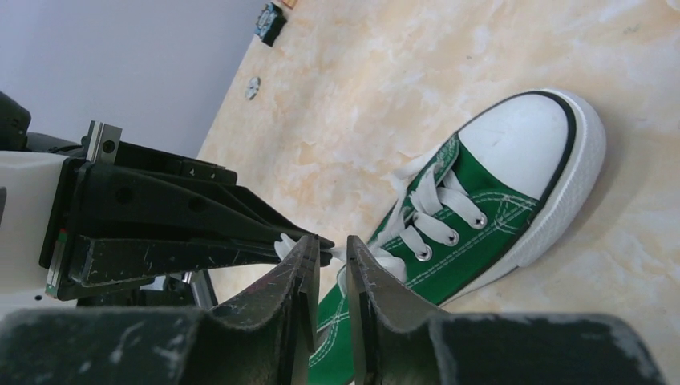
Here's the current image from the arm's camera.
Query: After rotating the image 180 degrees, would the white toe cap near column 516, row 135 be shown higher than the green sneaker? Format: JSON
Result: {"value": "no"}
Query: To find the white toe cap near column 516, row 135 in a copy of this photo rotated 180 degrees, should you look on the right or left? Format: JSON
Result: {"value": "left"}
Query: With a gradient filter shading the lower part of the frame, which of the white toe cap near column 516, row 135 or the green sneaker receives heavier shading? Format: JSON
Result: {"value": "the green sneaker"}
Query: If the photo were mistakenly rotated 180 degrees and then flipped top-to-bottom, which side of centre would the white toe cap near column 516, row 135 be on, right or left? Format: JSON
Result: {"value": "left"}
